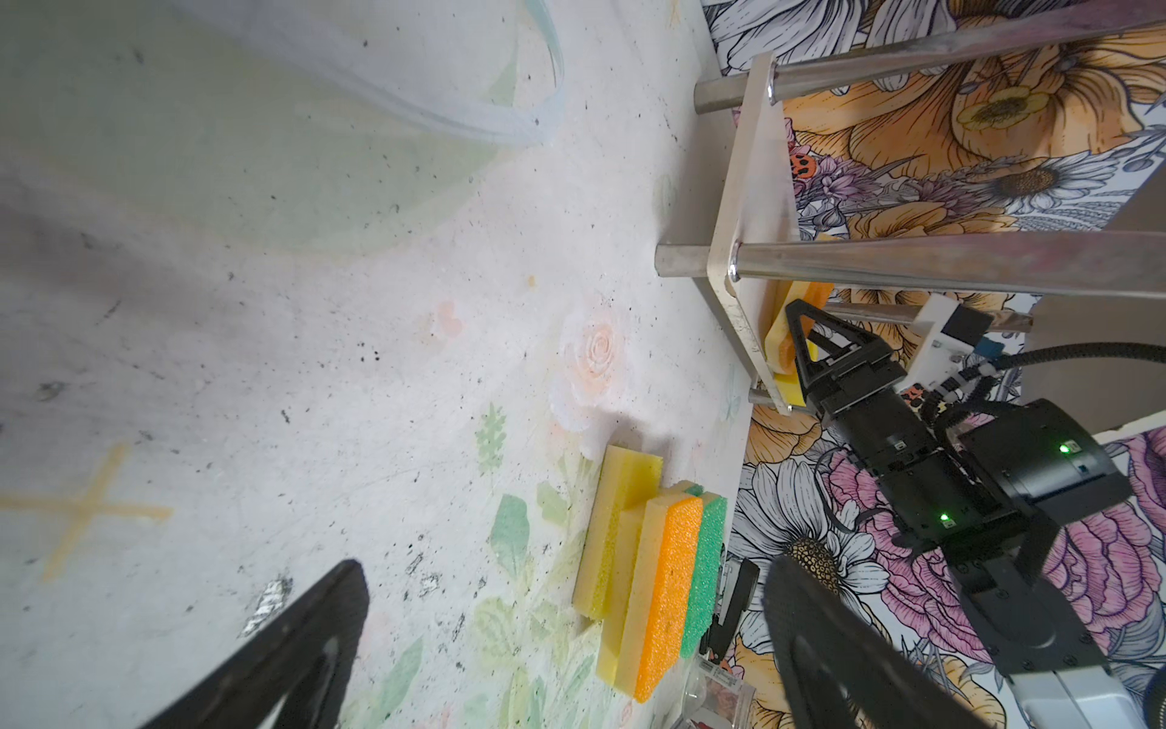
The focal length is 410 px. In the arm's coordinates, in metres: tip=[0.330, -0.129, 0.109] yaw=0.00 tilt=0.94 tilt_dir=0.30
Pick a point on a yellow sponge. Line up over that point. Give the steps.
Yellow sponge: at (629, 477)
Spot straight below the gripper: (355, 455)
Error right in the picture ≈ 0.184 m
Error up in the picture ≈ -0.083 m
Picture right, in the arm's axes = (cos(yaw), sin(yaw)) = (cos(0.00), sin(0.00)) = (1.000, 0.000)
Picture up, in the arm's axes = (-sin(yaw), cos(yaw)) = (0.000, 1.000)
Move = error right × picture right + error up × picture up = 0.184 × (1.000, 0.000) + (-0.083) × (0.000, 1.000) = (0.184, -0.083) m
Goal = tip + move = (0.330, -0.129) + (0.184, -0.083) = (0.514, -0.212) m
Distance to move = √(0.184² + (-0.083)²) = 0.202 m
Lined up to begin with (within 0.02 m)? 0.202 ≥ 0.02, so no
